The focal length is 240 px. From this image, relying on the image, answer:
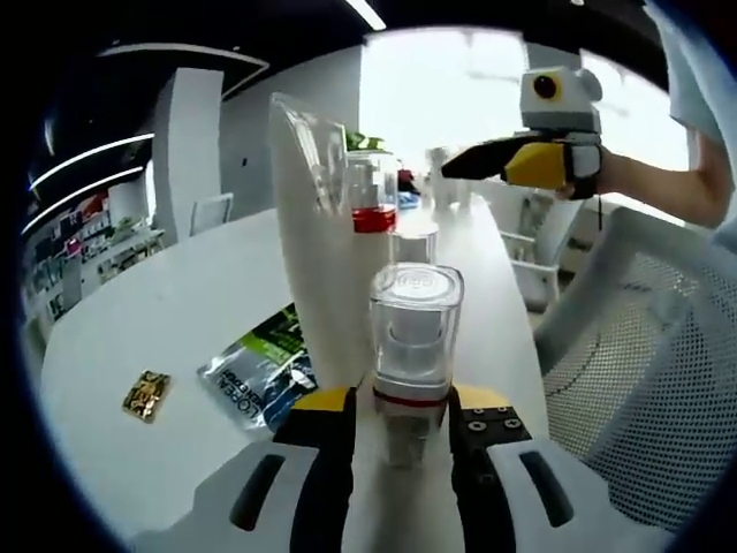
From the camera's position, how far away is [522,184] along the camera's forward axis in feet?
0.351

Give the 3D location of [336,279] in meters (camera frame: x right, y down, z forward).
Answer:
(-0.026, -0.002, 0.110)

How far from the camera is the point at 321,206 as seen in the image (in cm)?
9.3

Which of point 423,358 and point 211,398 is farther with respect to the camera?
point 211,398

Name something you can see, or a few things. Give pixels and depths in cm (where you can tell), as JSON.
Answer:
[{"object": "tall white tube", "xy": [317, 230], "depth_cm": 9.3}, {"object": "small gold packet", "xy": [146, 394]}, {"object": "white table", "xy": [150, 300]}, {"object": "green sachet", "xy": [259, 375], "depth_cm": 17.9}, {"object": "small clear-capped bottle", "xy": [412, 244]}, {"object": "red band", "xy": [410, 401]}]

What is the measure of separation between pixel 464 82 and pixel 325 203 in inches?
97.84

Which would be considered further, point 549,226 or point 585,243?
point 585,243

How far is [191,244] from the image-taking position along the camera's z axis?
0.642 meters

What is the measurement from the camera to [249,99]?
202.1cm

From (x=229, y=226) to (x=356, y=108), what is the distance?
73.39 inches

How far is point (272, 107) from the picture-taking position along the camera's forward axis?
0.060 metres

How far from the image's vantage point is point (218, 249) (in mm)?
550

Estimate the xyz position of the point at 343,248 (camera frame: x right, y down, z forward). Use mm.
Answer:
(-23, -17, 114)

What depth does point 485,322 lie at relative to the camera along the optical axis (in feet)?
0.833

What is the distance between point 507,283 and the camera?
0.336m

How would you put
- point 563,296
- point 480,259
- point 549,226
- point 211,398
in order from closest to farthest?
point 211,398, point 563,296, point 480,259, point 549,226

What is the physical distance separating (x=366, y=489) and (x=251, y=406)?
10.8cm

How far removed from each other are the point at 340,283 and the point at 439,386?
6.3 cm
